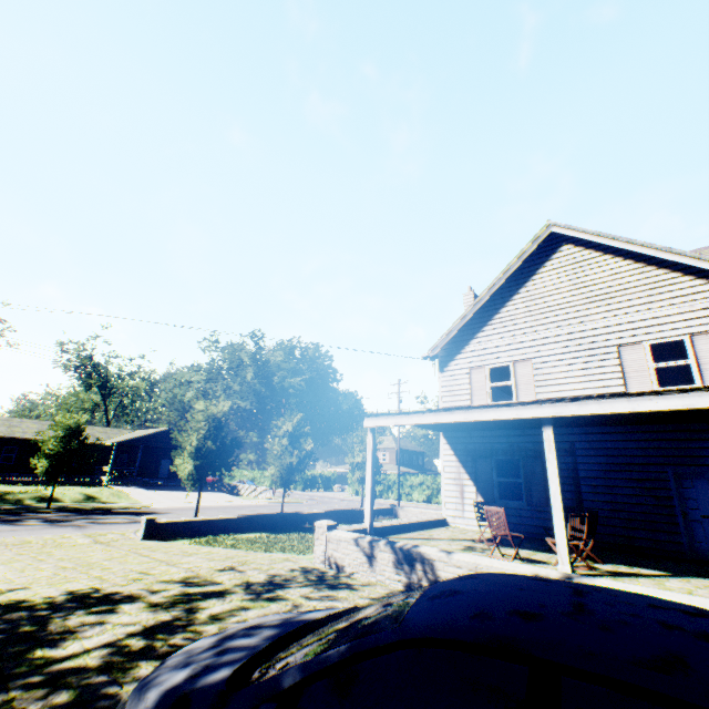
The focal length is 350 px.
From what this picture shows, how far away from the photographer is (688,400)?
6.41 metres

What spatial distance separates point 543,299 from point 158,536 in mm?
18982

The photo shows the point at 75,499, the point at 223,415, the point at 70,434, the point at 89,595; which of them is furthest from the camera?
the point at 75,499

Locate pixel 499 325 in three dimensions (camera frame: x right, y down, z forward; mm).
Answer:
(5869, -1192, 14391)

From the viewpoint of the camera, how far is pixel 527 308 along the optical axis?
1382 cm

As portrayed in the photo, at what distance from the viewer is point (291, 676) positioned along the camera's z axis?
174 cm

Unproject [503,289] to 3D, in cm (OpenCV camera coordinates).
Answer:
(617, -268, 1468)

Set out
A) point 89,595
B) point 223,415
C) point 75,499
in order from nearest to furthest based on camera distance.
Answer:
point 89,595
point 223,415
point 75,499

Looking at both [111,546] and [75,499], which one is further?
[75,499]

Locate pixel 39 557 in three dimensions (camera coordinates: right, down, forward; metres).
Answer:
(-9.59, 6.19, 10.79)

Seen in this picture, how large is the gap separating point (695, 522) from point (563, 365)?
5385mm

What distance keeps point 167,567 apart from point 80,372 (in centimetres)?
6908

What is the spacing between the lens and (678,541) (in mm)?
9508

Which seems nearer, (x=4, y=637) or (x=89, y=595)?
(x=4, y=637)

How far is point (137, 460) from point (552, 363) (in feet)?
137

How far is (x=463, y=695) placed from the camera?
4.67 feet

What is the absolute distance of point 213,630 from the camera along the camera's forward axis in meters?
5.05

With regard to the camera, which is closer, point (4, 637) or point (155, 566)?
point (4, 637)

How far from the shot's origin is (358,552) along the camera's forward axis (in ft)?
27.0

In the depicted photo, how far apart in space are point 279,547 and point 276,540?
2.99 m

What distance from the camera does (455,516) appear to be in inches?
529

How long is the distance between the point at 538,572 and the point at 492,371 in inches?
482

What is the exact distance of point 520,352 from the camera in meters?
13.5
